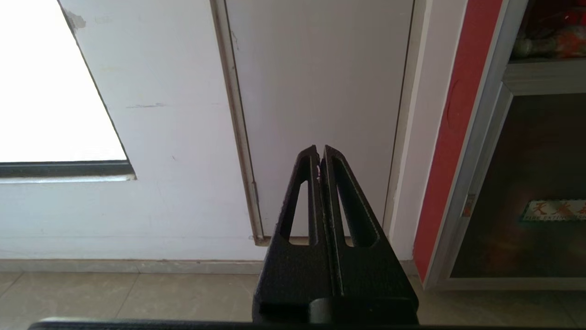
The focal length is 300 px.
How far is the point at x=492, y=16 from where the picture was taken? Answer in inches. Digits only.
25.7
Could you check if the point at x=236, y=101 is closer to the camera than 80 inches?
Yes.
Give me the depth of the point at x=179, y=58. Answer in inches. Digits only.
35.5
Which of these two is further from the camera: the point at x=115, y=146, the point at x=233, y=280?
point at x=233, y=280
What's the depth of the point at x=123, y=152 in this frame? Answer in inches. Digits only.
44.0
